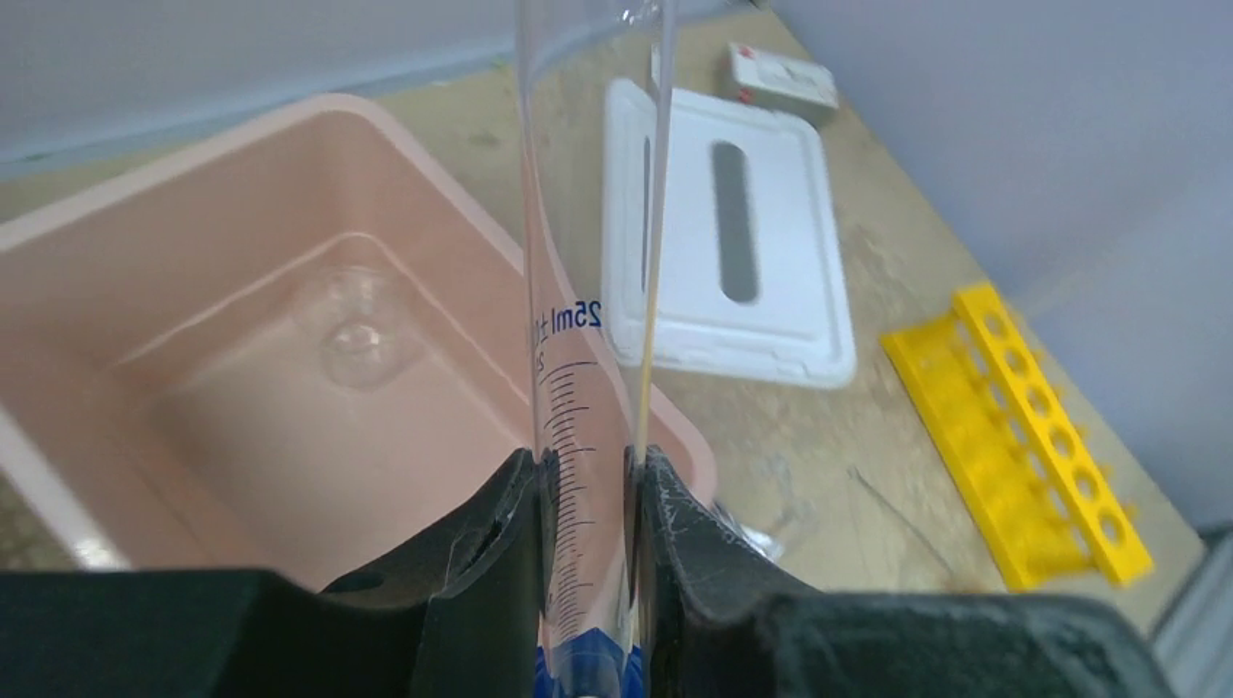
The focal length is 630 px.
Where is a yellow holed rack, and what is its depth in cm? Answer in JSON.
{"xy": [1017, 466], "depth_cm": 52.6}
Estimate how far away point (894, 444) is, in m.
0.516
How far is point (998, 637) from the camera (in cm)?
3.1
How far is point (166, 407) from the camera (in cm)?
36.8
